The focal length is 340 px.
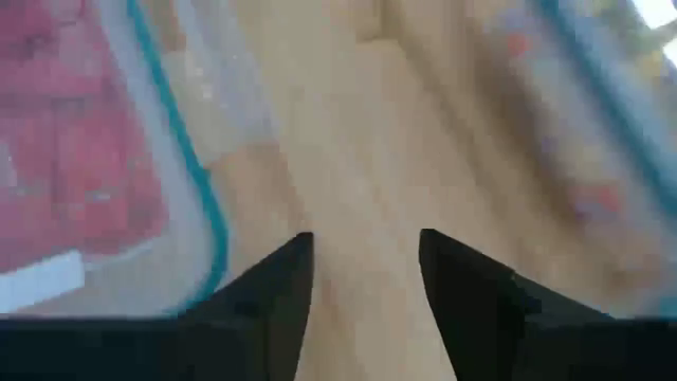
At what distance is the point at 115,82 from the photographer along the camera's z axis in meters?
0.19

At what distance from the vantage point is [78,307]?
0.533 feet

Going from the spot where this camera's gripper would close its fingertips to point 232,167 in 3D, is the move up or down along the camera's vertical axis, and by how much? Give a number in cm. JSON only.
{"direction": "up", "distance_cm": 3.2}

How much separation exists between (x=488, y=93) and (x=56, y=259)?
0.26 metres

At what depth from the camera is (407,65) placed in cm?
21.4

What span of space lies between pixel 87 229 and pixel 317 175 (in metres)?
0.12

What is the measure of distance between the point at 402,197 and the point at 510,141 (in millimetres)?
81

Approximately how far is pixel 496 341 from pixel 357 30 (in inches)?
7.82

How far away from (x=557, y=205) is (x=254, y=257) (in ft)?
0.60

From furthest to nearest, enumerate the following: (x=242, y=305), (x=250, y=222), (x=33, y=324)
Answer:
(x=250, y=222), (x=242, y=305), (x=33, y=324)

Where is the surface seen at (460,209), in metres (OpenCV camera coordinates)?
(0.071, 0.010, 0.199)

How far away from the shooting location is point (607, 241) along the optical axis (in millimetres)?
207

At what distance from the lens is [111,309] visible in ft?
0.54

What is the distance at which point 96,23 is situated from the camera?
0.637 ft

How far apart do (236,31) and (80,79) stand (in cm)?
8.9

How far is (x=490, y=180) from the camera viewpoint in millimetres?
205

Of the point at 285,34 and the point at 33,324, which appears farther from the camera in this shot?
the point at 285,34

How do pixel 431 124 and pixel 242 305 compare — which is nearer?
pixel 242 305

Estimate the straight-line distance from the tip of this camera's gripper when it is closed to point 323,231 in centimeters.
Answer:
7.9

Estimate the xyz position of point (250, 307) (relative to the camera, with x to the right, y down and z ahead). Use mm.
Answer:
(-16, 20, 61)

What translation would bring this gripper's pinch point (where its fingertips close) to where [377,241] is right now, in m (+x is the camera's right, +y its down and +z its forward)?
(0.010, 0.009, 0.079)

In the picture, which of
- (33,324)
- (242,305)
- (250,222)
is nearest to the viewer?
(33,324)

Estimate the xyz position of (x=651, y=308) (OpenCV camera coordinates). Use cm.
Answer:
(18.4, 6.9, 20.0)

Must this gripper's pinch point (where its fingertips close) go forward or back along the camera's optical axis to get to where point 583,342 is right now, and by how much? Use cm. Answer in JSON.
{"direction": "back", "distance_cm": 6.3}

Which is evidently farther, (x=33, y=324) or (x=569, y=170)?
(x=569, y=170)

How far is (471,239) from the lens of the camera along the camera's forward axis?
196 millimetres

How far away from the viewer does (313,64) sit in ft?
0.67
